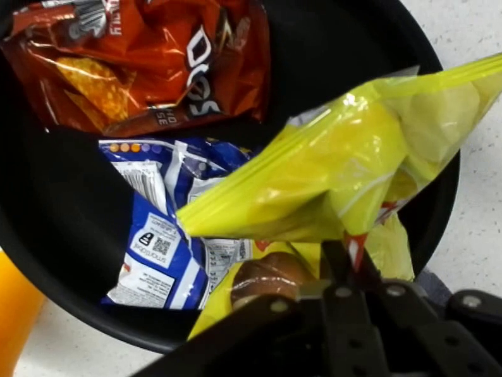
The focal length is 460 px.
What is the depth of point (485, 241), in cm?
35.0
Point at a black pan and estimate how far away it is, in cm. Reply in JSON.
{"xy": [51, 193], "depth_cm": 32.0}
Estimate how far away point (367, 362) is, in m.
0.088
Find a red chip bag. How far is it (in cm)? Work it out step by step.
Pixel: (133, 67)
Opposite edges: (12, 68), (269, 68)
Size in the image = 269 − 12 = 257 px
Physical size ≈ 13.4 cm
Depth = focal length × physical size / size in the image = 460 × 13.4 / 257 = 24.0 cm
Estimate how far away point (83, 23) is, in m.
0.221
